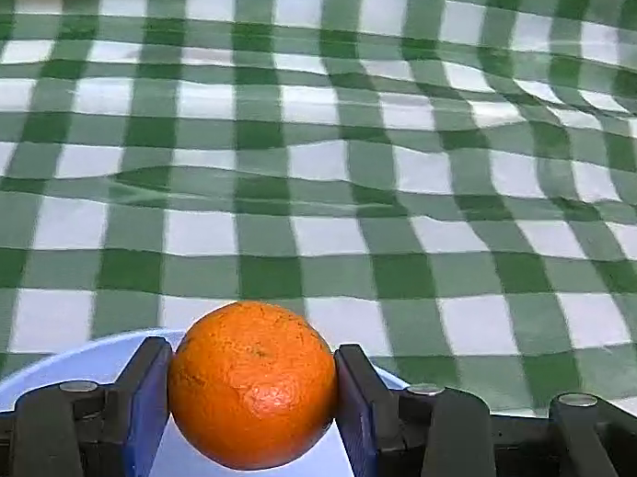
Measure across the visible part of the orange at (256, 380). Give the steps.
True size ≈ 3.4 cm
Endpoints: (215, 463), (291, 311)
Apparent size = √((291 − 215)² + (463 − 311)²) = 170 px
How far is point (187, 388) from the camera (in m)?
0.128
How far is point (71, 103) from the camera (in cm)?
39.4
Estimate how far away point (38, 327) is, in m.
0.269
